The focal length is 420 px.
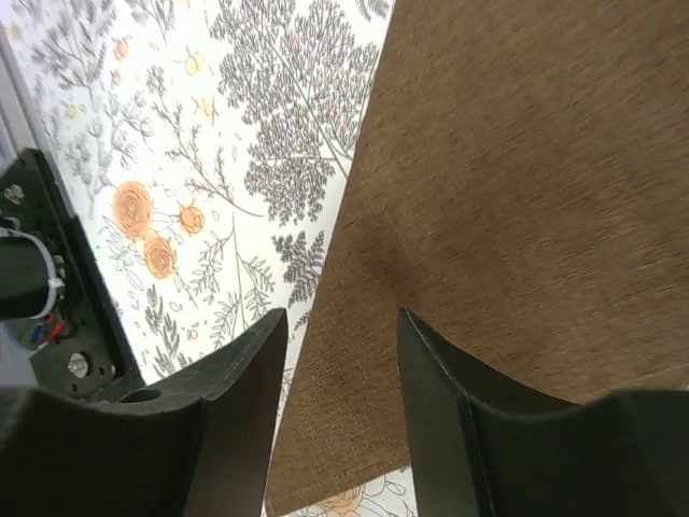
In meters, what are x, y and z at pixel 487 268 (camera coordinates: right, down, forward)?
(0.063, 0.002, 0.187)

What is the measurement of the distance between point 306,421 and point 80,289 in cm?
20.6

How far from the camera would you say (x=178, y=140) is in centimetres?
26.5

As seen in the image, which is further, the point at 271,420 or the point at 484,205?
the point at 484,205

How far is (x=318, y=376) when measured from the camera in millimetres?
228

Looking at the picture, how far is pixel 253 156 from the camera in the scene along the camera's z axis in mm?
240

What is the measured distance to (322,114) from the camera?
21.9cm

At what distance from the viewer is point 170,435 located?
0.169 feet

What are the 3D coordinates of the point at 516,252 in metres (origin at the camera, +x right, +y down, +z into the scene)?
(0.073, -0.005, 0.180)

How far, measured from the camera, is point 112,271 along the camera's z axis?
0.305 metres

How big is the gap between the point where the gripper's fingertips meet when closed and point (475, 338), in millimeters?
75

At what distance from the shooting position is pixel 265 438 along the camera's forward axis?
10.9 centimetres

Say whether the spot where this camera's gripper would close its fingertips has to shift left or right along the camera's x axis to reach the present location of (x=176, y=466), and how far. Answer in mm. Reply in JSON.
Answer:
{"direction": "left", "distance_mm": 21}

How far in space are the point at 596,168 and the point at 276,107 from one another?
0.160 m

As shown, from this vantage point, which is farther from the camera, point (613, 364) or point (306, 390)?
point (306, 390)

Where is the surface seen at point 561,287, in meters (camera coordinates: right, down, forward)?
(0.089, 0.010, 0.173)

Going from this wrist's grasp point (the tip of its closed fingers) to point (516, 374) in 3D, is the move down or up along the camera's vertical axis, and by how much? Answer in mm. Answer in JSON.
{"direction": "down", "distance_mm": 29}

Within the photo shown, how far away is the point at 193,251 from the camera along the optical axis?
0.877ft

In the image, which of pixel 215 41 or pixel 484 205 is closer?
pixel 484 205

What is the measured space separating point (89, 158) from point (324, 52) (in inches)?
7.87

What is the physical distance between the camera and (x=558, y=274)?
17.3 centimetres

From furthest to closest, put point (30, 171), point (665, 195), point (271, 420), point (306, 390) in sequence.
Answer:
point (30, 171)
point (306, 390)
point (665, 195)
point (271, 420)

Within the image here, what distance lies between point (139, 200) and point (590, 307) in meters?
0.272

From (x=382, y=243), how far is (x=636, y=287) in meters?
0.106

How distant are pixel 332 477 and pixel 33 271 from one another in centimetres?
25.3

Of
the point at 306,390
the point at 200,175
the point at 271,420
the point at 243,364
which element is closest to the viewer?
the point at 243,364

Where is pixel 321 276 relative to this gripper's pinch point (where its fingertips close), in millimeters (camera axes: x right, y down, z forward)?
(-11, -12, 76)
